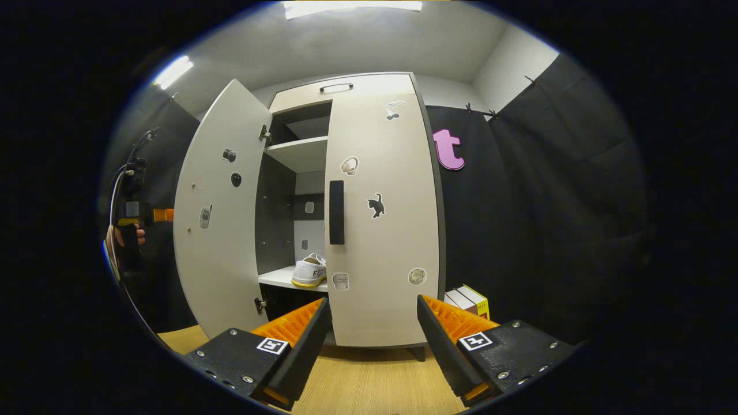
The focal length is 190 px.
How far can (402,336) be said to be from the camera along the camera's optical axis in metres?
0.364

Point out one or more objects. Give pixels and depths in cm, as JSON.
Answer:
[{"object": "pale shoe cabinet", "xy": [380, 242], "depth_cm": 39.7}]

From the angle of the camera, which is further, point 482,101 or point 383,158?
point 482,101

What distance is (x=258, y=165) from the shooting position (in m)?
0.470

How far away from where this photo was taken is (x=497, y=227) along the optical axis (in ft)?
2.586

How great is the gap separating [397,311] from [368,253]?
179mm

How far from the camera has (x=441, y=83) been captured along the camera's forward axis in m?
1.555

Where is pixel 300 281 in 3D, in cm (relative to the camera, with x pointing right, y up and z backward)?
(-17.9, -20.6, -42.7)

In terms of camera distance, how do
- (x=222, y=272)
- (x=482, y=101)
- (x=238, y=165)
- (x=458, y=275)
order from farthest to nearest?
(x=482, y=101) > (x=458, y=275) > (x=238, y=165) > (x=222, y=272)

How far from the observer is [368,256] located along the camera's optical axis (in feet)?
1.295

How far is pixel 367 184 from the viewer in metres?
0.416

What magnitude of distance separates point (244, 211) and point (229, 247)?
0.123 m

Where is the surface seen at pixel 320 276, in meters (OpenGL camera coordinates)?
(-0.131, -0.198, -0.460)

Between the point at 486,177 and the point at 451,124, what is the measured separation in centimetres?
42.2

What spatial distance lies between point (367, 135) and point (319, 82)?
1.208 feet

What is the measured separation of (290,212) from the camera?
28.46 inches

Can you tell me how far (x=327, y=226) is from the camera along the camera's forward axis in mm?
410

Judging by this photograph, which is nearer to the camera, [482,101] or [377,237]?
[377,237]
